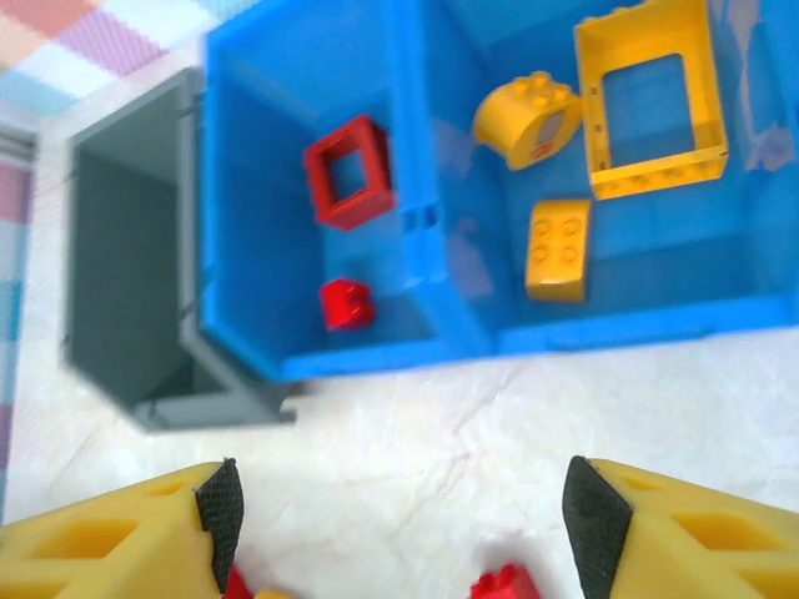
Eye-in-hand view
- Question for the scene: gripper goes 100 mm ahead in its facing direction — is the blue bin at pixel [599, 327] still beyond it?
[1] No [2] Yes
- [2]
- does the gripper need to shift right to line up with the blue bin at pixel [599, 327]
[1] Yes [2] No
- [1]
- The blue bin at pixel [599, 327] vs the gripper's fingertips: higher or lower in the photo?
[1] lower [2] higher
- [2]
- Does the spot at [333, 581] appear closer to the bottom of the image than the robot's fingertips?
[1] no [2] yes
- [2]
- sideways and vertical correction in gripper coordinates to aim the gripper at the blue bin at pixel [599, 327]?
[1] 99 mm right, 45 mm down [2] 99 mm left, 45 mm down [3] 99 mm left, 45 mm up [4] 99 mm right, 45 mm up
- [1]
